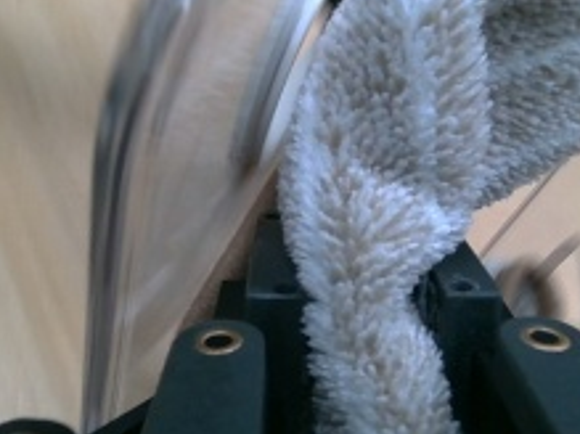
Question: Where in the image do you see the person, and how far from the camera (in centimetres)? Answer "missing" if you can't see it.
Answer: missing

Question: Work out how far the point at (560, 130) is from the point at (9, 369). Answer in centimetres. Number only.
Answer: 15.0

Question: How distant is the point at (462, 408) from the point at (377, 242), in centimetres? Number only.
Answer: 2.5

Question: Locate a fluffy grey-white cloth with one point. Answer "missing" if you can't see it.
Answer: (483, 62)

